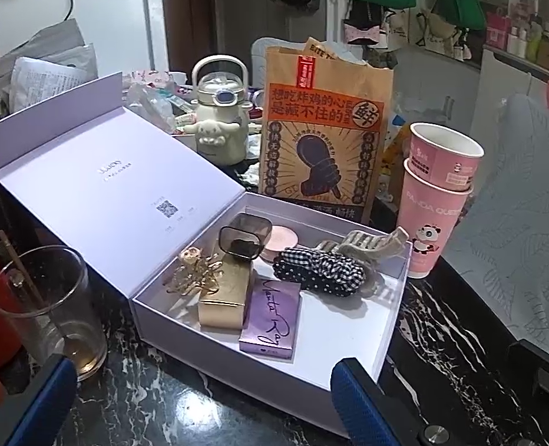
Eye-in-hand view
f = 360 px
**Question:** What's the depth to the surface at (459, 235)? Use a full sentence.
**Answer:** Seen from the camera, the surface at (459, 235) lies at a depth of 881 mm.

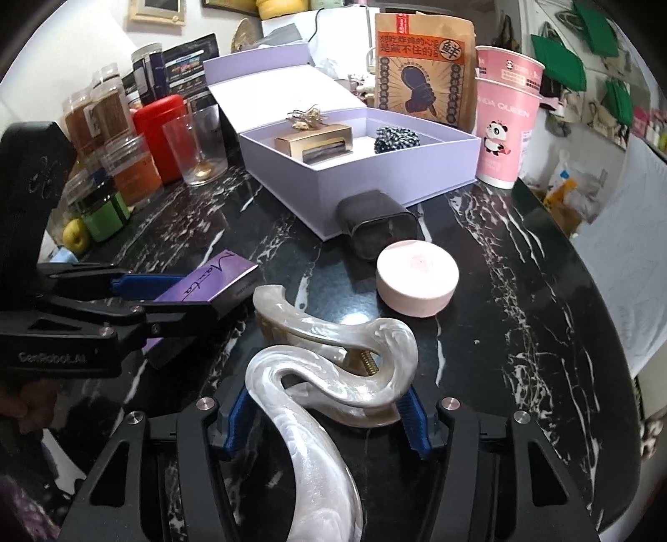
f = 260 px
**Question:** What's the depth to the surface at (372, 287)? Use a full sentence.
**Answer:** Seen from the camera, the surface at (372, 287) lies at a depth of 164 mm.

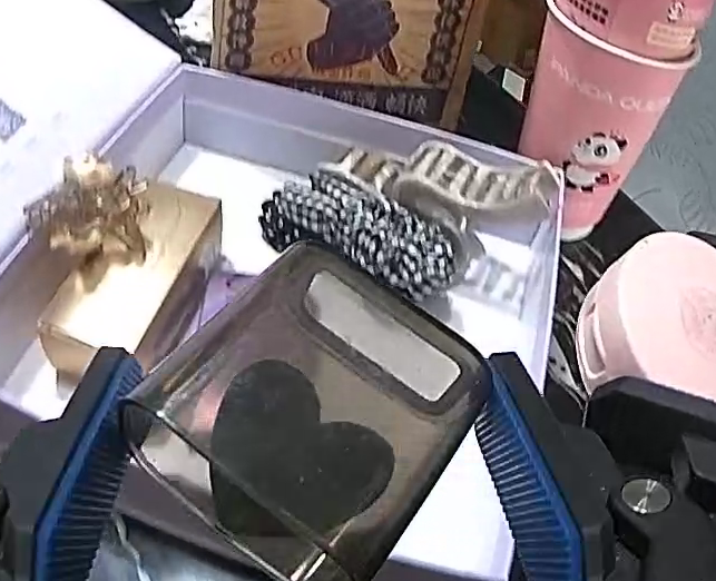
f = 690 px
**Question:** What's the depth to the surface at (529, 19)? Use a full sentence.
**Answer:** Seen from the camera, the surface at (529, 19) lies at a depth of 1705 mm.

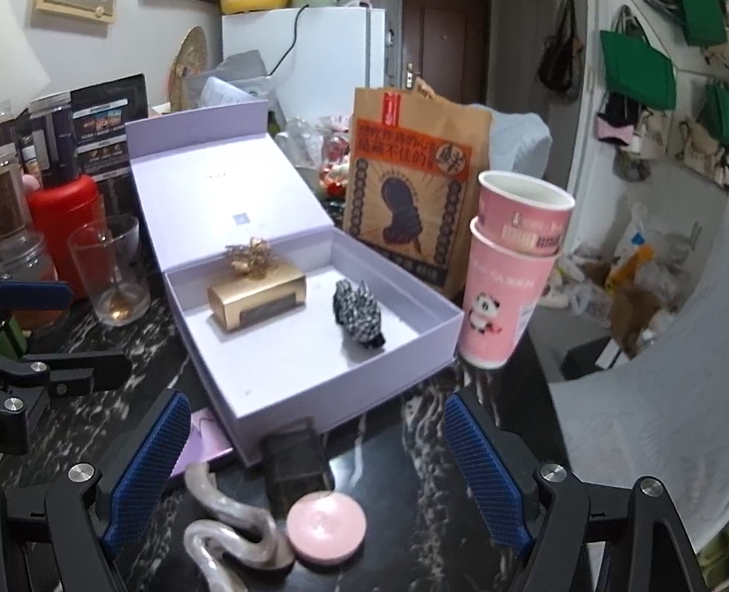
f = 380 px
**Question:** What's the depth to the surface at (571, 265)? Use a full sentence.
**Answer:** Seen from the camera, the surface at (571, 265) lies at a depth of 1899 mm.

